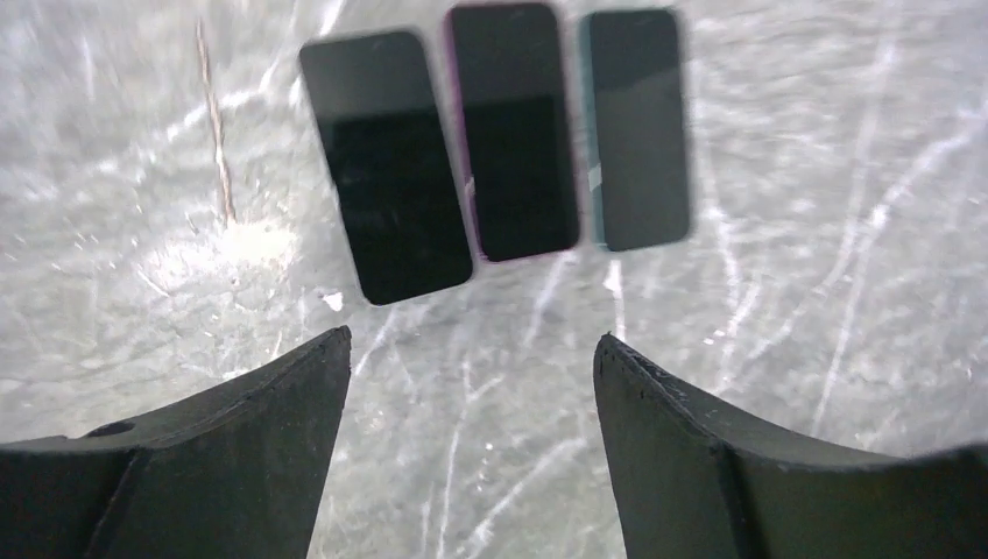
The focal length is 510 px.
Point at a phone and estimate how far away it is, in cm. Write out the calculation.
Position in the image: (368, 80)
Endpoints: (356, 37), (425, 293)
Apparent span = √((425 − 356)² + (293 − 37)²) = 265 px
True span ≈ 14.6 cm
Distance = focal length × true span ÷ apparent span = 510 × 14.6 ÷ 265 = 28.1 cm
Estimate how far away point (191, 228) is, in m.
0.264
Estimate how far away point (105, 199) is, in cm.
25.2
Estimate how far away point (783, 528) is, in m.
0.056
